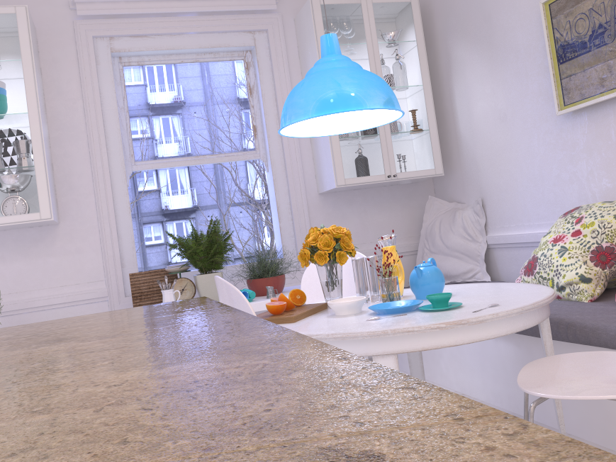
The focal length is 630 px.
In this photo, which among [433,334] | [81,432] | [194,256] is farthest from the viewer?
[194,256]

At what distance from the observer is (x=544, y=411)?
273 centimetres

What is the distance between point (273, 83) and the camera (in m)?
4.58

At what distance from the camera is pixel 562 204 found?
354 cm

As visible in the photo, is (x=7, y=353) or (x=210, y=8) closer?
(x=7, y=353)

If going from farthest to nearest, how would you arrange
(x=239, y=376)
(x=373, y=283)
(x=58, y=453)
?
(x=373, y=283) > (x=239, y=376) > (x=58, y=453)

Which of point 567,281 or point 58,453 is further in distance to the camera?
point 567,281

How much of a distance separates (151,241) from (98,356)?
7.06 metres

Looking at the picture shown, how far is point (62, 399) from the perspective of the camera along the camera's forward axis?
1.44 feet

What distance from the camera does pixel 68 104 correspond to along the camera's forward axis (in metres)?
4.12

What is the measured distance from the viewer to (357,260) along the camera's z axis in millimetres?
2596

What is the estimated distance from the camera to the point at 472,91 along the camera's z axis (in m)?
4.22

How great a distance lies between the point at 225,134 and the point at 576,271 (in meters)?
2.66

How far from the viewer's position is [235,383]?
417 mm

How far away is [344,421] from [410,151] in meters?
4.21

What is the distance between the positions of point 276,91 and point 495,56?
153 centimetres

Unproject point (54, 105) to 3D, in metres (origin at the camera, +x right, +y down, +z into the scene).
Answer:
(-1.68, -0.83, 4.10)

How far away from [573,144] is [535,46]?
0.63m

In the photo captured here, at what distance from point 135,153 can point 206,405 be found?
13.9 ft

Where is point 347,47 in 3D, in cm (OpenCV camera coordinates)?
(27, -126, 430)

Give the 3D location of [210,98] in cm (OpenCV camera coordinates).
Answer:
(-71, -97, 455)

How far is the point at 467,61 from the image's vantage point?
4.23 meters

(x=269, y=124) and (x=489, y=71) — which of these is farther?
(x=269, y=124)
